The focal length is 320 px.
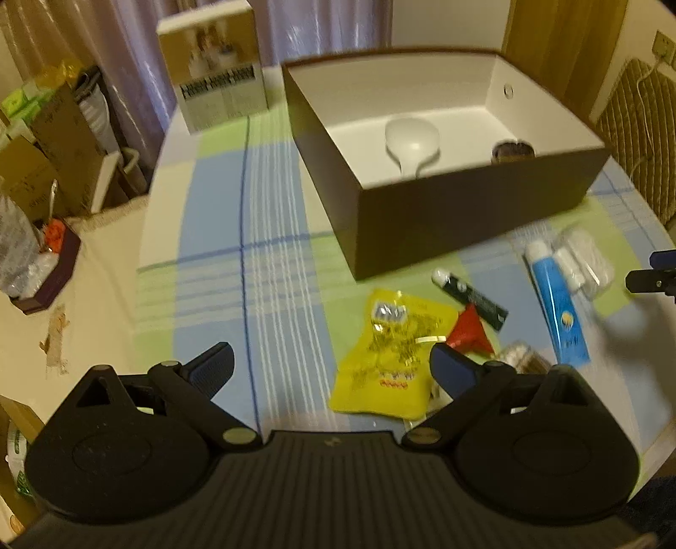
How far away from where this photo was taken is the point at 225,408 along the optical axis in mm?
233

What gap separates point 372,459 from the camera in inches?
2.09

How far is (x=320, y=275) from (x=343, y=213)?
6.9 centimetres

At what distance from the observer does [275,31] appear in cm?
113.3

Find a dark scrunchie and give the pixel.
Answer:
(511, 151)

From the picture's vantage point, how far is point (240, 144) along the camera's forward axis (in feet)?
1.35

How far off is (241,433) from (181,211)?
0.35 meters

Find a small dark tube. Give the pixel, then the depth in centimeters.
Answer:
(471, 298), 26.9 centimeters

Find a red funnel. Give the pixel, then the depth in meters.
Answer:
(469,332), 0.234 meters

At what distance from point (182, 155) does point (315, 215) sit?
24.1cm

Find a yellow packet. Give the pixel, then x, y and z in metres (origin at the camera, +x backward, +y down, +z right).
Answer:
[389, 359], at (-0.225, 0.067, 0.042)

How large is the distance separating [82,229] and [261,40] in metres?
1.13

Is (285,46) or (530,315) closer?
(530,315)

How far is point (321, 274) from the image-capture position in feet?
0.98

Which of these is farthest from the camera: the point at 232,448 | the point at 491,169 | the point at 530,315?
the point at 530,315

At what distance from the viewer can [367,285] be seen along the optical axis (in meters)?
0.29

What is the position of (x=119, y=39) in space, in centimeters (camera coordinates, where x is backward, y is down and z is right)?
(-85.3, -101.3, -93.9)

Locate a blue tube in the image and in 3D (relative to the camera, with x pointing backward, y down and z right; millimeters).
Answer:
(556,306), at (-249, 37, 218)

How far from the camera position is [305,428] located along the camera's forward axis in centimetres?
22.5

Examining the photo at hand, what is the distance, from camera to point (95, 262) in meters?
0.66

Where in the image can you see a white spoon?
(412, 142)

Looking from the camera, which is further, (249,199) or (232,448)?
(249,199)

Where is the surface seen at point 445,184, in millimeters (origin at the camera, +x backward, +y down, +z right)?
(-210, -61, 80)
